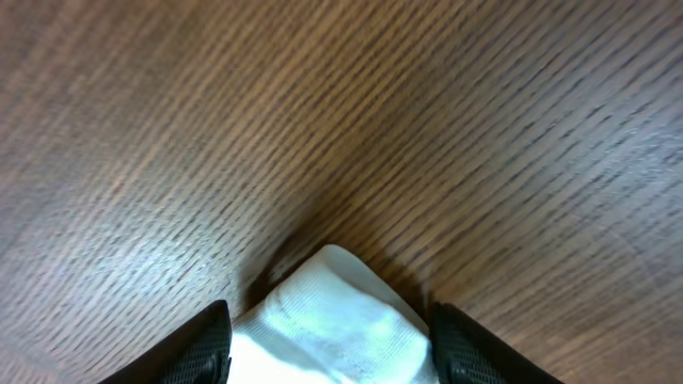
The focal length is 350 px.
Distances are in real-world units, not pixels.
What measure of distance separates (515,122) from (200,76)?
0.260 feet

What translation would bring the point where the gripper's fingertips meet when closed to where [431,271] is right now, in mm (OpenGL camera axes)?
(26, 12, -2)

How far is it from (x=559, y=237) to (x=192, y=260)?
102 mm

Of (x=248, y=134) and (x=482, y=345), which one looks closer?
(x=482, y=345)

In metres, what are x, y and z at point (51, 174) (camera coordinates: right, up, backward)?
(-0.081, 0.005, -0.096)

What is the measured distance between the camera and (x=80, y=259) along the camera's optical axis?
4.08 inches

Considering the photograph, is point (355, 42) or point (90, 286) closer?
point (355, 42)

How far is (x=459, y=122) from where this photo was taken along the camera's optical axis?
85mm

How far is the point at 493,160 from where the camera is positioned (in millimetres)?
87

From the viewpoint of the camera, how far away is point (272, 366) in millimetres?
95

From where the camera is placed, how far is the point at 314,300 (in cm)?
9.1

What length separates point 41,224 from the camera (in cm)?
10.1

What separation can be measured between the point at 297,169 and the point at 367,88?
27 millimetres

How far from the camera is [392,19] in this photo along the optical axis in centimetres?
8.0

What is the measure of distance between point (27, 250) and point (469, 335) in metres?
0.13

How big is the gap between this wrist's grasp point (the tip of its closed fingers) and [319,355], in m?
0.01

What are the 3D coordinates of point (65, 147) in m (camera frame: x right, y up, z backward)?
(-0.075, 0.012, -0.094)

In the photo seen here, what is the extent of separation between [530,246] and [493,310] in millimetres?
22

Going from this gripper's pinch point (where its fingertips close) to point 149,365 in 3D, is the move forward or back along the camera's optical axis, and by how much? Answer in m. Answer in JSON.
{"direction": "back", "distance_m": 0.035}

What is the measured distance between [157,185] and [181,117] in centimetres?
2.1

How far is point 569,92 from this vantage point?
82 mm

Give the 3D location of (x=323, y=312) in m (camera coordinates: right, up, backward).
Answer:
(-0.004, -0.032, -0.092)

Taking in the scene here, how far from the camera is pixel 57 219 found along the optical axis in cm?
10.0

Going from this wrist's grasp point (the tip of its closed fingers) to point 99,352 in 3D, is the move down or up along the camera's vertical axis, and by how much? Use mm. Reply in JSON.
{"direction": "down", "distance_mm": 19}
